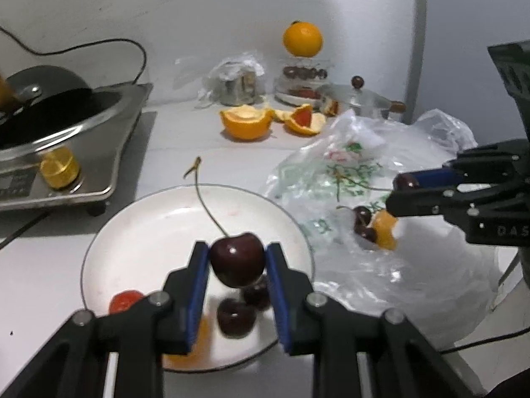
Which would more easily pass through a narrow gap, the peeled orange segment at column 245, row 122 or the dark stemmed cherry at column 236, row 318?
the dark stemmed cherry
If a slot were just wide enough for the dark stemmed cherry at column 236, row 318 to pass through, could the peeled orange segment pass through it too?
no
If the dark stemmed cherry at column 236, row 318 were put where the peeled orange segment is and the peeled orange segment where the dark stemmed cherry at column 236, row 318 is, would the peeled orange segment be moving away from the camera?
no
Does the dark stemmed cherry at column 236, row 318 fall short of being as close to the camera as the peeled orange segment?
no
